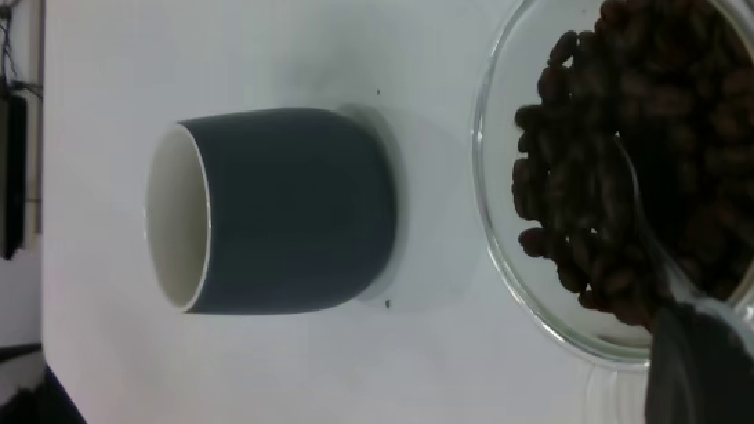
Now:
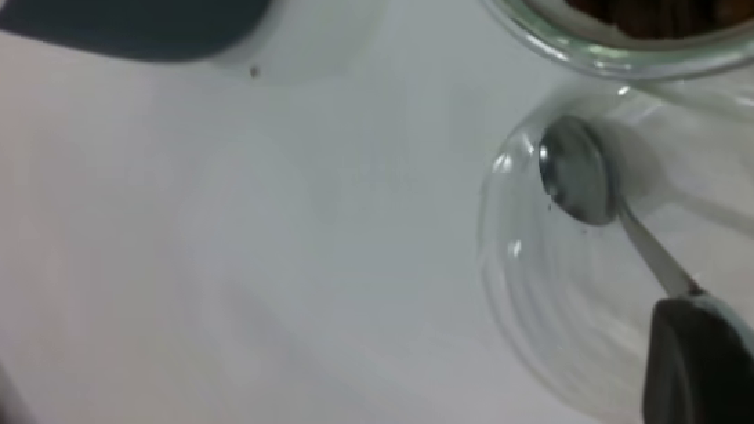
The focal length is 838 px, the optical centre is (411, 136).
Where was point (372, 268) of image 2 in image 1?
out of view
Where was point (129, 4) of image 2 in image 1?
[287, 273]
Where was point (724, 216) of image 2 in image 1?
out of view
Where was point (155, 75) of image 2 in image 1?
[312, 311]
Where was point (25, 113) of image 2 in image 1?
[211, 348]
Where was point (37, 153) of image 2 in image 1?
[225, 382]
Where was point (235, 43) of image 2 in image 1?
[371, 282]
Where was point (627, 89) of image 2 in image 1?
hidden
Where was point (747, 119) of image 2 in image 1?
out of view
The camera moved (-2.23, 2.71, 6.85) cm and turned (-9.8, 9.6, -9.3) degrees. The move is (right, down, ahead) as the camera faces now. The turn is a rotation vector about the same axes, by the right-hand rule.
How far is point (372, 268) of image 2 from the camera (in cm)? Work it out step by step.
Match in image 1: out of view, so can't triangulate
Estimated depth ≈ 26.3 cm
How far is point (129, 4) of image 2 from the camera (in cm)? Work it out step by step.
Match in image 1: (287, 273)
Lens distortion: small
Without the rotation = (287, 273) rotated by (9.8, -9.6, 9.3) degrees = (131, 97)
Parallax in y = 97 - 4 = 93 px
Pixels from centre = 97 - 136 = -39 px
Depth = (focal length × move down - pixels from centre × move ahead) / parallax = (838 × 2.71 - (-39) × 6.85) / 93 = (2270.98 - (-267.15)) / 93 = 2538.13 / 93 = 27.3 cm
